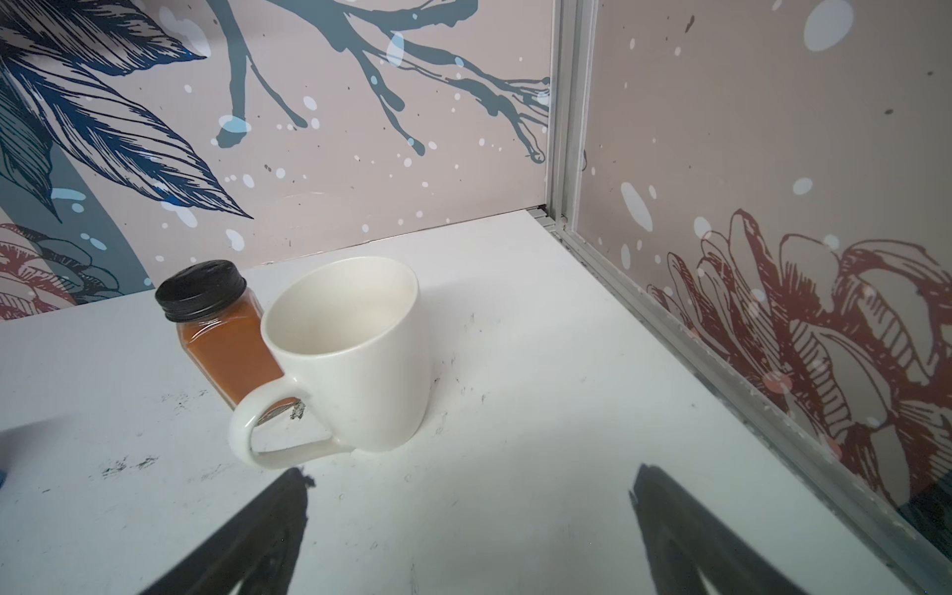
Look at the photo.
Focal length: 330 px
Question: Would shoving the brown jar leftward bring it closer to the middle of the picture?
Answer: no

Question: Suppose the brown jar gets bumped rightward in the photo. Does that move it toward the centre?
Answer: yes

